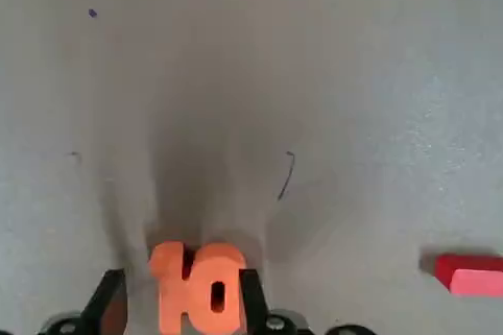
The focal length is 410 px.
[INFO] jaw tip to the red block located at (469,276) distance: 0.115 meters
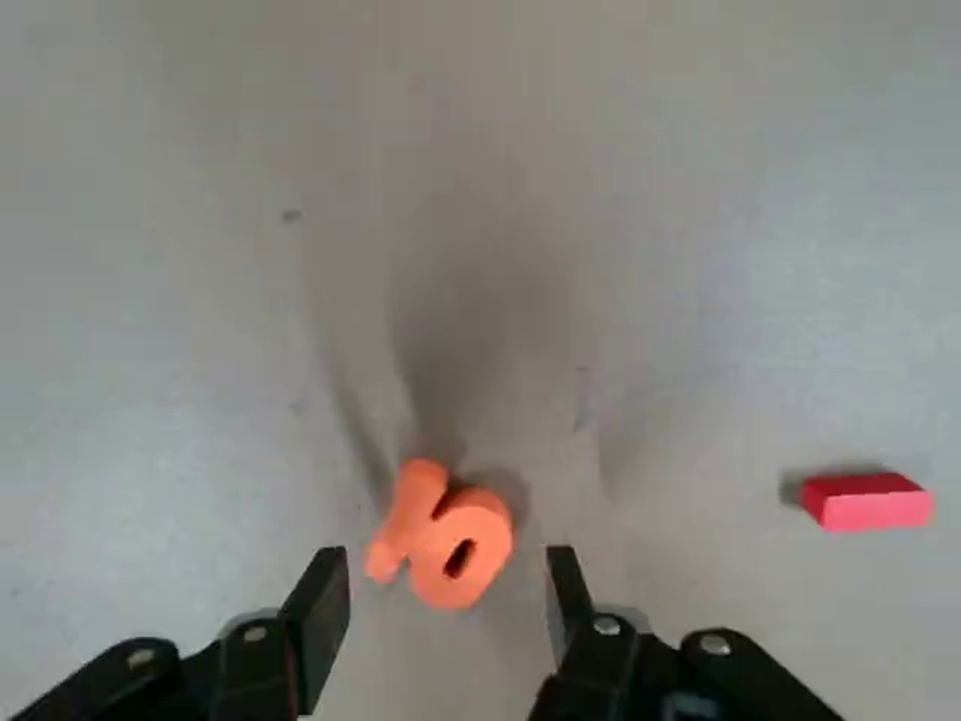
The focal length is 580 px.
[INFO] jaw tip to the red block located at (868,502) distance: 0.125 meters
